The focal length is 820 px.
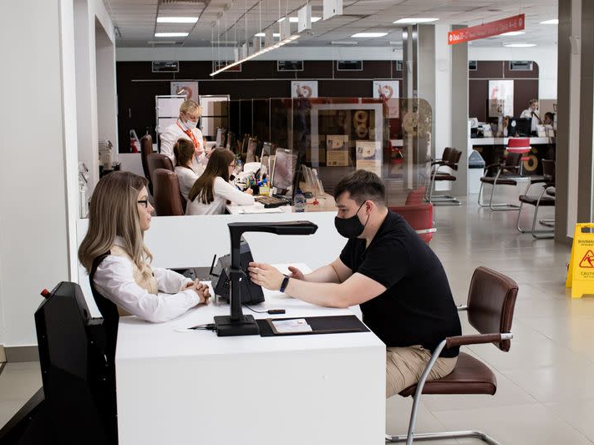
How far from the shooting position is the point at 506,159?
1313 centimetres

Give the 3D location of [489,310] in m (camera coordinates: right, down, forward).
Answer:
(0.81, 0.37, 3.45)

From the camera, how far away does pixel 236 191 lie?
20.8 ft

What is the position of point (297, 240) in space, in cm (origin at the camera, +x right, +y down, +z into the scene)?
(1, 12, 541)

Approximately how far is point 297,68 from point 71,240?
17.7 m

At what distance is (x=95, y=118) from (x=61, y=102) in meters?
4.95

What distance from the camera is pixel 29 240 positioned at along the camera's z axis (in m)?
4.98

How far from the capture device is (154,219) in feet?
17.6

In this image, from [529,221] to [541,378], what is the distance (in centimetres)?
688

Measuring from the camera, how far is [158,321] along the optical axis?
298 centimetres

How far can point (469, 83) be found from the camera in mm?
21874

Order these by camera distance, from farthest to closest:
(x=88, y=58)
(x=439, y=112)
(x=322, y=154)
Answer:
1. (x=439, y=112)
2. (x=88, y=58)
3. (x=322, y=154)

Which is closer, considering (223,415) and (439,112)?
(223,415)

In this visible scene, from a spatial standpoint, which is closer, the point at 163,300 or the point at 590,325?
the point at 163,300

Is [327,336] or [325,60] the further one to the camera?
[325,60]

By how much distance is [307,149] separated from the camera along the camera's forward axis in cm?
698

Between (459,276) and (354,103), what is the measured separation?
73.9 inches

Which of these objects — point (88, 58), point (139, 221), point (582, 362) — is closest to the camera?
point (139, 221)

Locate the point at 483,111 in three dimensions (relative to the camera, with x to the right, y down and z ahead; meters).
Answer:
(4.98, -2.97, 21.91)

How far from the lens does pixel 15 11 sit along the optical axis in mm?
4850

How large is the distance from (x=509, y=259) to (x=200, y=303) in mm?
5701

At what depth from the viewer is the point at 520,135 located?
55.3 ft

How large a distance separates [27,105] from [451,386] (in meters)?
3.08
